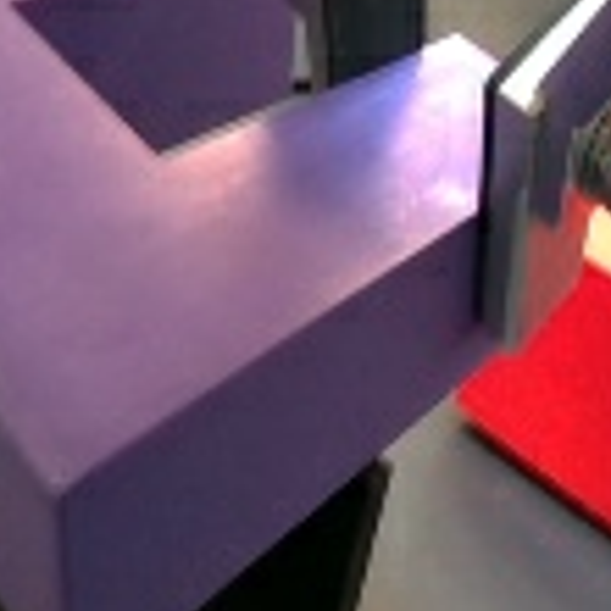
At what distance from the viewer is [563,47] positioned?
0.356 feet

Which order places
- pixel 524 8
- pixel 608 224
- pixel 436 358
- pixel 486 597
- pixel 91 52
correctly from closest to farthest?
pixel 436 358 → pixel 91 52 → pixel 486 597 → pixel 608 224 → pixel 524 8

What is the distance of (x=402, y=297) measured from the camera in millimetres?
115

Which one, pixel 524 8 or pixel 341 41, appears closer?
pixel 341 41

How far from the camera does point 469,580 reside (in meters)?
0.208

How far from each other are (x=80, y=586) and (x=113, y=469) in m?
0.011

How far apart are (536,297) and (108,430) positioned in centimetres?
6.6

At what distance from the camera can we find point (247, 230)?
11.3 centimetres

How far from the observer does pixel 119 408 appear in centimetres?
9.3

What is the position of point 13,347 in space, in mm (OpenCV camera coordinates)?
(-31, 4, 97)

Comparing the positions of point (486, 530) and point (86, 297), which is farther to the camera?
point (486, 530)

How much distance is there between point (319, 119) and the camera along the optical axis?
0.131 m

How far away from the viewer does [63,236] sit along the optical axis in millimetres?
109

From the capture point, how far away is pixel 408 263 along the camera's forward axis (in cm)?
11.4

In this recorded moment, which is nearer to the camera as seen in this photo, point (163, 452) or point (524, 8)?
point (163, 452)

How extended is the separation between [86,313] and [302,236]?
28mm

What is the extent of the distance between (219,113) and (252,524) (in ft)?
0.278

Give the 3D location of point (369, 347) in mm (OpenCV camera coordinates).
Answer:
(9, 4, 115)

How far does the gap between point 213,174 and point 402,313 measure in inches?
1.13

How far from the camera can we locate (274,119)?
0.129 metres

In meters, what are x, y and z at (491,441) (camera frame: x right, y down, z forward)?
(0.058, 0.032, 0.265)

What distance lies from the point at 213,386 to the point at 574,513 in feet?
0.584

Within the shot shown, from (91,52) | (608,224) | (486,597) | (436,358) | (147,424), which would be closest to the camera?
(147,424)
